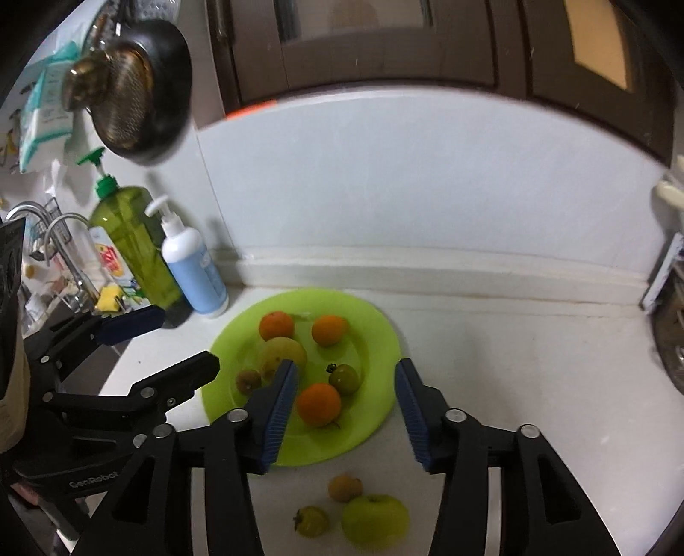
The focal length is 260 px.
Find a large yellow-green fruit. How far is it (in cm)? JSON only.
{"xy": [276, 350], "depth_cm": 23.5}
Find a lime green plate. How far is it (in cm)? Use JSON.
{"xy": [369, 346], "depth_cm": 27.4}
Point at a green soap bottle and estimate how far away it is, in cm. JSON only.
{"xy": [122, 232], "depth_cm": 23.5}
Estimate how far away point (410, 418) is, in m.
0.09
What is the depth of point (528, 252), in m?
0.28
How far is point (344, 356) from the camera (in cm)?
27.8
